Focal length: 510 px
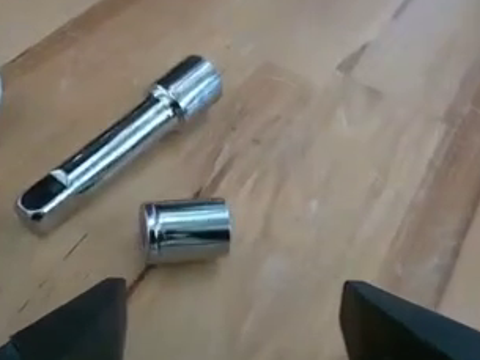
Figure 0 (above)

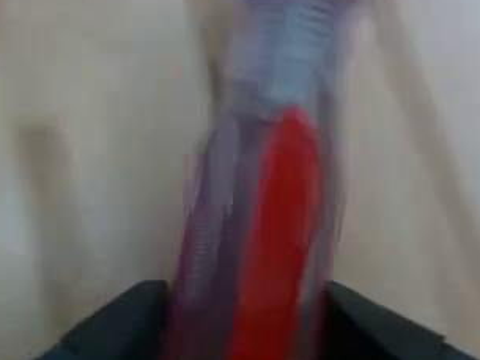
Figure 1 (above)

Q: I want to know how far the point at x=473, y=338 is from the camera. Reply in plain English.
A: I'd say 108 millimeters.
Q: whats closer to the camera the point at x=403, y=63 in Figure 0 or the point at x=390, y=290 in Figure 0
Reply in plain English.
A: The closer one is the point at x=390, y=290 in Figure 0.
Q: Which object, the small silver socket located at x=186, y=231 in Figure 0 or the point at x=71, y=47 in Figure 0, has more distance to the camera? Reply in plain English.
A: The point at x=71, y=47 in Figure 0 is deeper.
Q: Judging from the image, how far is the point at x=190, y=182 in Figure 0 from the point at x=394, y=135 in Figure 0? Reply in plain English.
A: approx 74 millimeters
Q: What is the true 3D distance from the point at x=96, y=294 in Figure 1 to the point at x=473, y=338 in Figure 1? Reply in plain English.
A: Close to 77 millimeters.
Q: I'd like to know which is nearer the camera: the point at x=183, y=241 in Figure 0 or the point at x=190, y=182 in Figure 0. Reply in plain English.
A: Closer: the point at x=183, y=241 in Figure 0
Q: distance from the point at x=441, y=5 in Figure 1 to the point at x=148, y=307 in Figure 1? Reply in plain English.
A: Looks like 90 millimeters.
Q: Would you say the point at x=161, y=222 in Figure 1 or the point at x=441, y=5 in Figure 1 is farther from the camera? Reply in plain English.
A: The point at x=441, y=5 in Figure 1 is further away.
